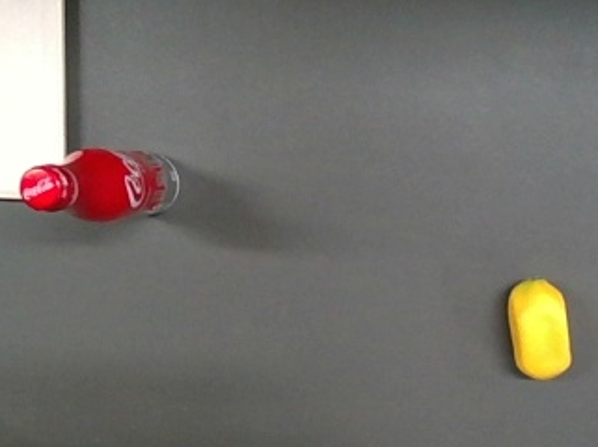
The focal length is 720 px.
Looking at the coke bottle at column 99, row 185 and pixel column 464, row 127, the one further back is pixel column 464, row 127.
In this image, the depth of pixel column 332, row 339 is roughly 24.1 in.
In camera coordinates, pixel column 17, row 170 has a depth of 25.0 in.
The estimated distance from pixel column 326, row 429 to the coke bottle at column 99, row 185 is 11.3 in.
From the lens, pixel column 483, row 336 is about 23.4 in away.
The distance between the camera and pixel column 148, row 49 comes out to 24.3 in.
Pixel column 451, row 116 lies at roughly 23.1 in from the camera.
